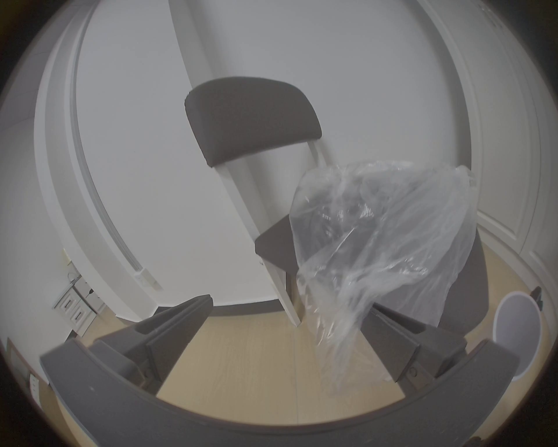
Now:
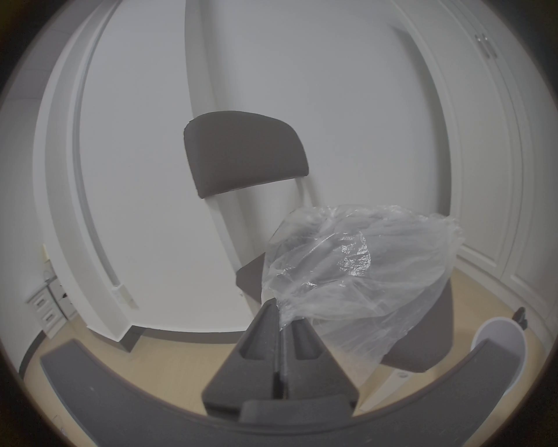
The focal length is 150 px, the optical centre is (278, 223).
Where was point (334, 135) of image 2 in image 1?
[345, 94]
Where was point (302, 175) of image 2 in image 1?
[315, 137]
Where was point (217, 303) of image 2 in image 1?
[238, 275]
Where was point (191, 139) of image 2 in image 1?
[193, 108]
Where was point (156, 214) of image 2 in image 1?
[168, 193]
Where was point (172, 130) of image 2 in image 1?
[173, 106]
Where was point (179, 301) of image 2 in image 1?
[201, 277]
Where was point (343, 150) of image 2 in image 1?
[356, 110]
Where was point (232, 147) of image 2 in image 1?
[238, 111]
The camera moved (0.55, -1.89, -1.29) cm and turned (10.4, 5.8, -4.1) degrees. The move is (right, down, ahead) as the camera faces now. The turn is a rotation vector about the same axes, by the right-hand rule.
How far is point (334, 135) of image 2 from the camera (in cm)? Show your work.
Same point in image 1: (345, 94)
Lens distortion: too large to triangulate
Depth ≈ 59.4 cm
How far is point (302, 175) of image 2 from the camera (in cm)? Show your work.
Same point in image 1: (315, 137)
Lens distortion: too large to triangulate
Depth ≈ 49.5 cm
